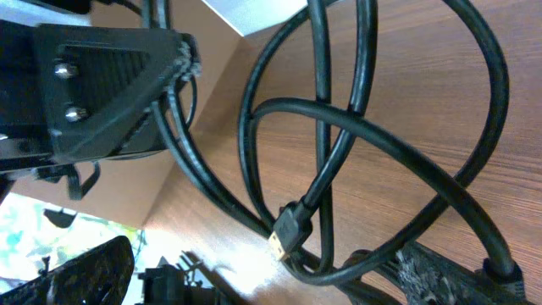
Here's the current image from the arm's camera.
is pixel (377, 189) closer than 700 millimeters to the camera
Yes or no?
Yes

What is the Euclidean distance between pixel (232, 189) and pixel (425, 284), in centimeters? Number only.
61.3

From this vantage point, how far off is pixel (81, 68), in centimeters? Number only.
13.1

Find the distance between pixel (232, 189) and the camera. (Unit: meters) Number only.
0.676

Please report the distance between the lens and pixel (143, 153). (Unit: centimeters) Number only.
17.5

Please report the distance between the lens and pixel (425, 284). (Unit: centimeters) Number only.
8.0

